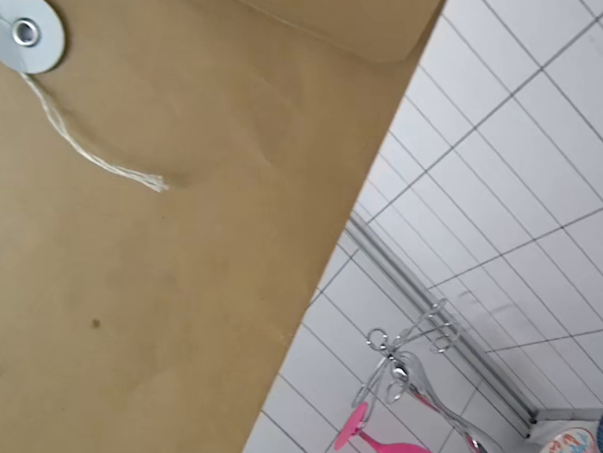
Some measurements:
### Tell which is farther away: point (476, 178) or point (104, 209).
Point (476, 178)

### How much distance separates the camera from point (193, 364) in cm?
Approx. 24.5 cm

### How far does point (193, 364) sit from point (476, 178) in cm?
Approx. 50.6 cm

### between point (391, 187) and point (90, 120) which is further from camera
Point (391, 187)

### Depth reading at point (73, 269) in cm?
Approx. 24.9 cm

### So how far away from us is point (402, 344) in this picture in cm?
Approx. 92.8 cm

